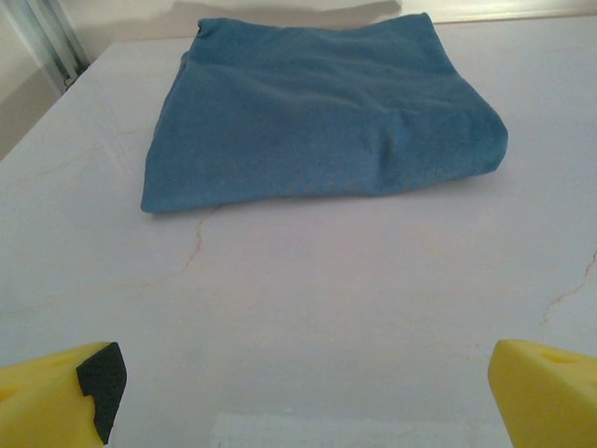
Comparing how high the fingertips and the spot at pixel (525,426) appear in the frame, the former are higher.
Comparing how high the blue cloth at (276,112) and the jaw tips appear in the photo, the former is higher.
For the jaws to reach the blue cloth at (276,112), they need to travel 0.017 m left, 0.034 m up and 0.174 m forward.
